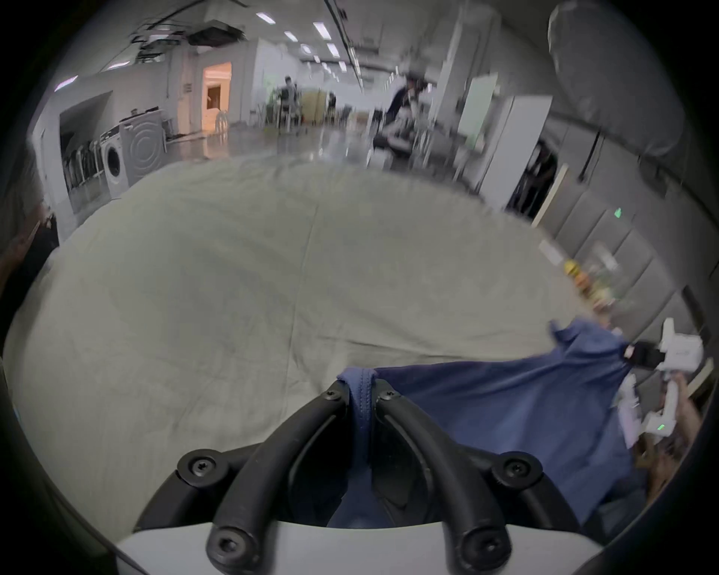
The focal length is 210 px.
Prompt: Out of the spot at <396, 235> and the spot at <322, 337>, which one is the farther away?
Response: the spot at <396, 235>

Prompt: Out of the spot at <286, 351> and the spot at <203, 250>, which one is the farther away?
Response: the spot at <203, 250>

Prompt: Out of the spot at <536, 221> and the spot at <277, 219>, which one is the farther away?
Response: the spot at <536, 221>

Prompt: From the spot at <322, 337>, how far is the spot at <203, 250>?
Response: 271 mm

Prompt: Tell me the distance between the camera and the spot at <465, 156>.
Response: 2906 mm

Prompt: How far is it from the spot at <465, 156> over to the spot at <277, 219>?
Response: 3814 mm

